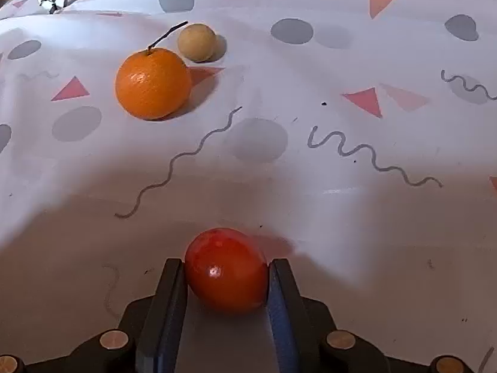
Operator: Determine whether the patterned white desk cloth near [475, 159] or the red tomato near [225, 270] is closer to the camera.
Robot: the red tomato
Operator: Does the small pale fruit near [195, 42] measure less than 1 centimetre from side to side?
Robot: no
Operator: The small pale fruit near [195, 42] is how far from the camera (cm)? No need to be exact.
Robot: 22 centimetres.
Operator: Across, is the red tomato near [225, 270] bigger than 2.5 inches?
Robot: no
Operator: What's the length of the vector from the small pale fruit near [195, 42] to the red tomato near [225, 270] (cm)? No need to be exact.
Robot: 16 centimetres
